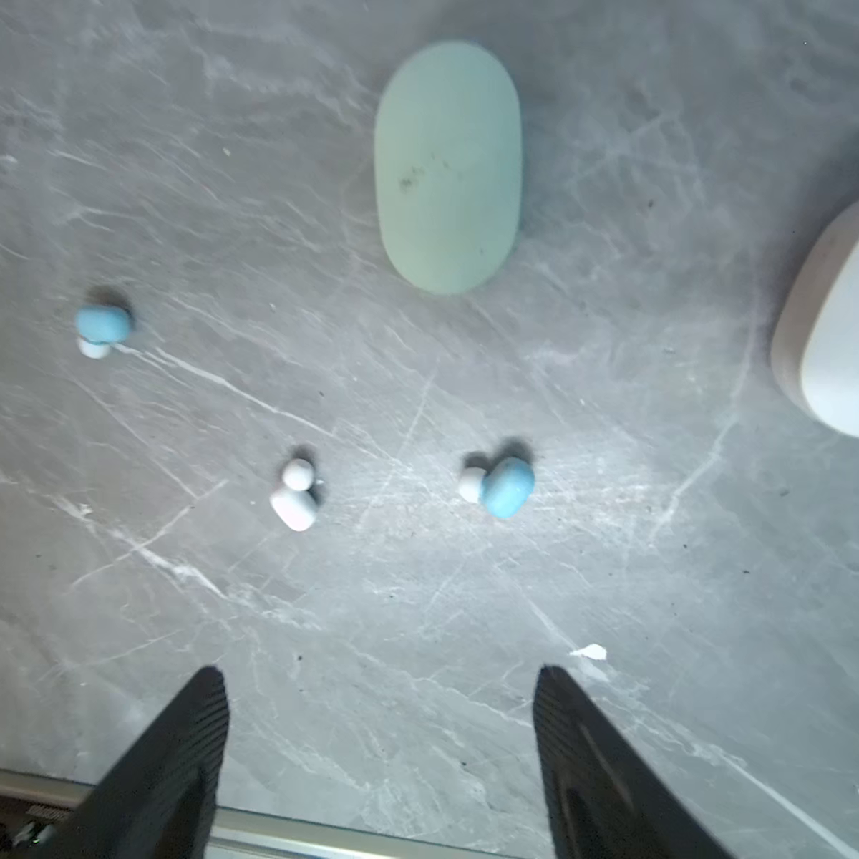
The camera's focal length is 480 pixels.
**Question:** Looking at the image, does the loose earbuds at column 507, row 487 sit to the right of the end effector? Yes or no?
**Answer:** yes

